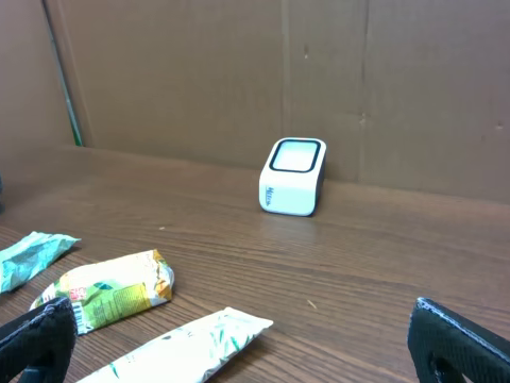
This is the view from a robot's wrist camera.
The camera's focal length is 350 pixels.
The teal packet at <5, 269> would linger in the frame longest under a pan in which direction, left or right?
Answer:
Left.
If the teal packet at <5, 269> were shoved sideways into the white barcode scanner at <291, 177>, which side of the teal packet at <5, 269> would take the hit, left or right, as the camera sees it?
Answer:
Right.
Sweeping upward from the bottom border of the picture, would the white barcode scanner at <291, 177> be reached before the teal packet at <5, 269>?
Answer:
No.
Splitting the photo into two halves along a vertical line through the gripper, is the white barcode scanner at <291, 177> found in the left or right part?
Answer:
Right.
